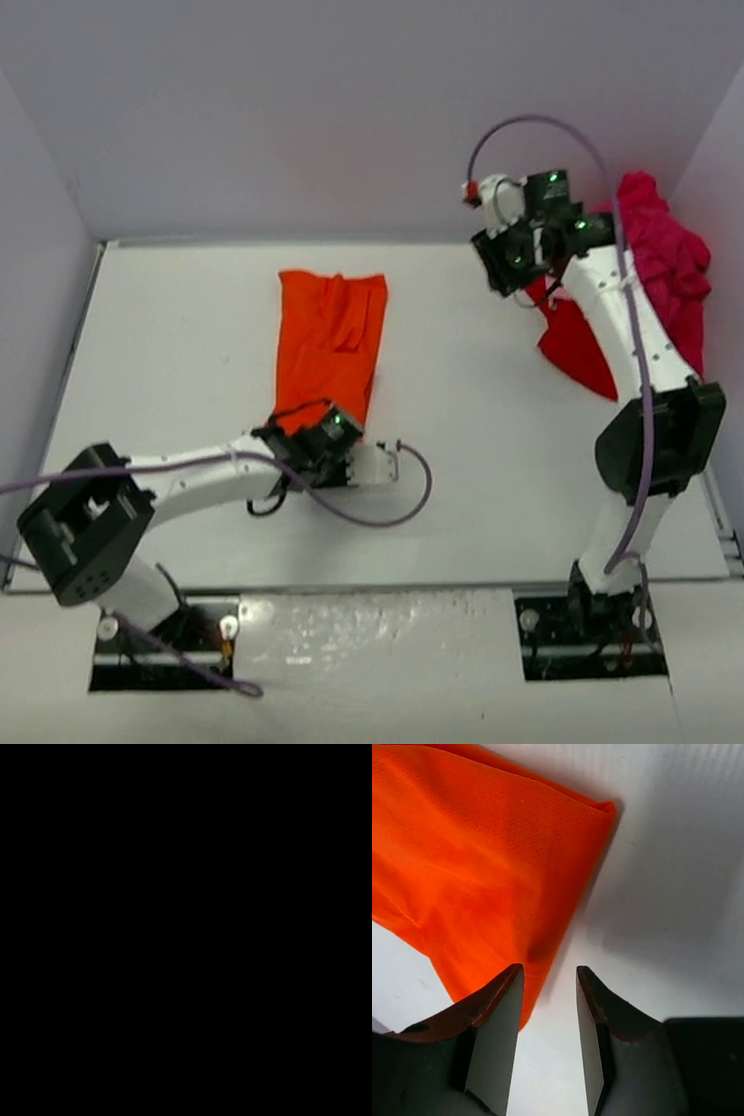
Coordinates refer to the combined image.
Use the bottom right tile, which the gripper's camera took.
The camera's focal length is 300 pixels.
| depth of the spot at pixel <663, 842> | 11.3 cm |
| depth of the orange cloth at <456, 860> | 15.7 cm |
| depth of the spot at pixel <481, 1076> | 7.5 cm |
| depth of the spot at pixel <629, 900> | 13.5 cm |
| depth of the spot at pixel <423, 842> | 16.1 cm |
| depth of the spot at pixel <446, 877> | 17.2 cm |
